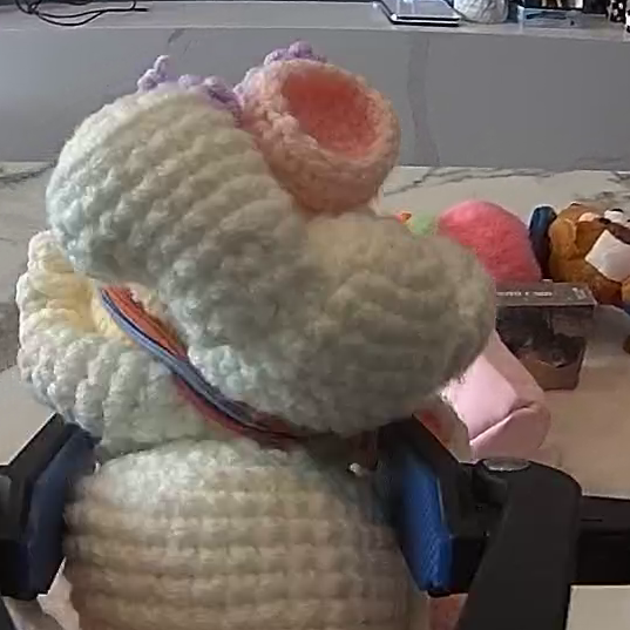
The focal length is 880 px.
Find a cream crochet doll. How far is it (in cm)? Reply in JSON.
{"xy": [223, 312], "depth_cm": 10.5}
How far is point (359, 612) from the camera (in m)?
0.106
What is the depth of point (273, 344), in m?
0.106
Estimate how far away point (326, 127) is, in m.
0.121
